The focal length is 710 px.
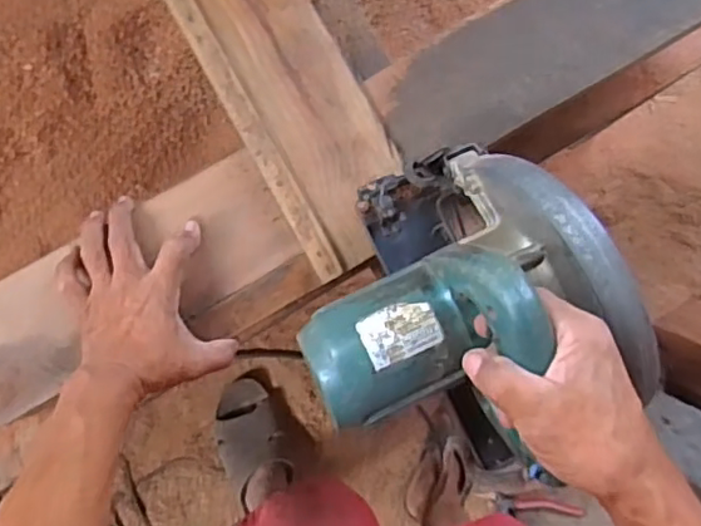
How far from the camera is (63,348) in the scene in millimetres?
637

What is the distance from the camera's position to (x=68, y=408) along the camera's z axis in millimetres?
528

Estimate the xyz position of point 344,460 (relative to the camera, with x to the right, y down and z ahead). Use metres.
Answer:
(-0.011, 0.338, 1.313)

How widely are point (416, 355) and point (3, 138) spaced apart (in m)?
0.51

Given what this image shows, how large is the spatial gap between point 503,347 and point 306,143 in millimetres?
291

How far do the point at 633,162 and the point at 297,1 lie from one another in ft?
3.02

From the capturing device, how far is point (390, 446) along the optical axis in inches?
51.88

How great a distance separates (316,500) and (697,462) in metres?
0.58

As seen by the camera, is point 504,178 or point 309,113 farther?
point 309,113

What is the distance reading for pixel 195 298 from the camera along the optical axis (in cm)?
64.6

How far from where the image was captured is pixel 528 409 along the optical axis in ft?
1.34

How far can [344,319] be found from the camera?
500 mm

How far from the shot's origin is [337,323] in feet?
1.64

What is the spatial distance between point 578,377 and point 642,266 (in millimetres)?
1048

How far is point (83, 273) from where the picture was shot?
0.62 metres

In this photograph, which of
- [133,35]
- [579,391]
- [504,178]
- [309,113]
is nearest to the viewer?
[579,391]

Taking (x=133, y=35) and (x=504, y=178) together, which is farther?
(x=133, y=35)

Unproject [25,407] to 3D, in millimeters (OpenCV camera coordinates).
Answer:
(-280, 120, 637)

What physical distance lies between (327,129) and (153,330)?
230mm

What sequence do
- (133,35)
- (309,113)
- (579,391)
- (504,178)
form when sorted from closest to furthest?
(579,391) < (504,178) < (309,113) < (133,35)

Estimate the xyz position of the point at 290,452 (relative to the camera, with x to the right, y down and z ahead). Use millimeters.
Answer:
(-104, 320, 1291)

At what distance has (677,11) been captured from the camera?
0.64 m
